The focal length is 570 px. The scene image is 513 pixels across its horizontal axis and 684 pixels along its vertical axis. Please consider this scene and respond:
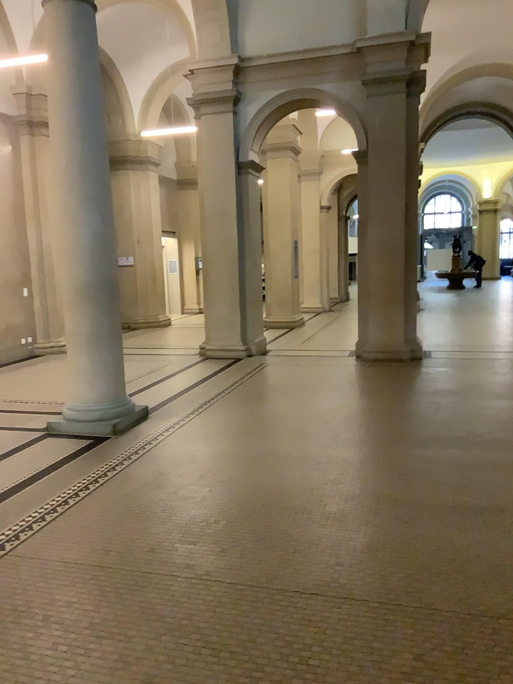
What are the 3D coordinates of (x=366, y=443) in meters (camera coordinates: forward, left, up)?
(4.69, -0.91, -0.90)

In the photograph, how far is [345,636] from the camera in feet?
7.70

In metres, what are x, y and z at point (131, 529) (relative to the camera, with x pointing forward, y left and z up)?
(3.35, 0.74, -1.15)

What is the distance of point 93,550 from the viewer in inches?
123

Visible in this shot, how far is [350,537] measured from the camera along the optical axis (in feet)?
10.4

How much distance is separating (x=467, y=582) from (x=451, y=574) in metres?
0.09

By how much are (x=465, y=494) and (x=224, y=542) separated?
5.30 feet

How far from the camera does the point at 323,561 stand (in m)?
2.93

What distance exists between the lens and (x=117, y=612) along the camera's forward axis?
2555 millimetres

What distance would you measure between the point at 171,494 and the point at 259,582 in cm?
124

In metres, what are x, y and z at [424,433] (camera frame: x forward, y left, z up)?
(4.85, -1.45, -0.84)

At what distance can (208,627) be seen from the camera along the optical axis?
2.43 metres

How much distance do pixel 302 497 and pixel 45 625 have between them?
5.80 ft

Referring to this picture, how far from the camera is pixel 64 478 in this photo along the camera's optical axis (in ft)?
13.7

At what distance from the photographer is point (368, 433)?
16.2ft

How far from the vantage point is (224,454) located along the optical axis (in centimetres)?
458
